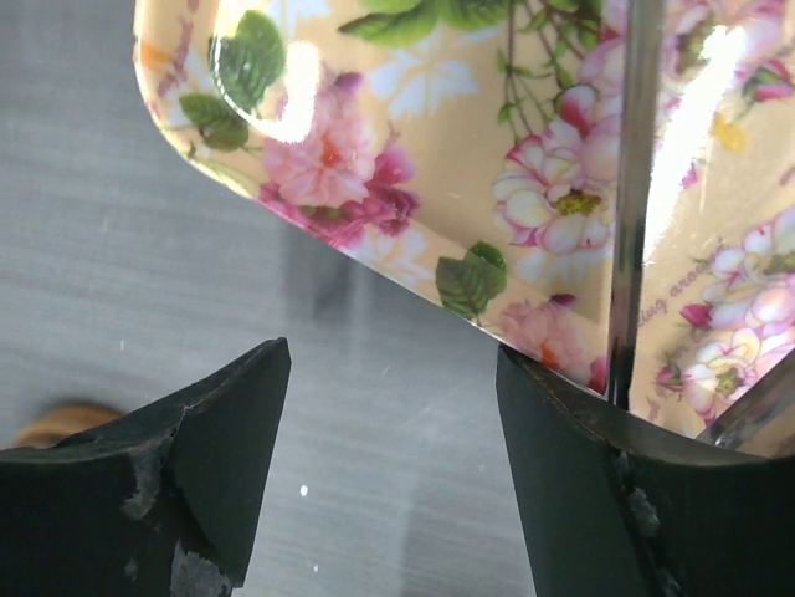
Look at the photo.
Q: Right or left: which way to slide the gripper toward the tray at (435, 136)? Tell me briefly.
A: That's right.
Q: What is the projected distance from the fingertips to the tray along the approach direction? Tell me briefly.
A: 0.031 meters from the fingertips.
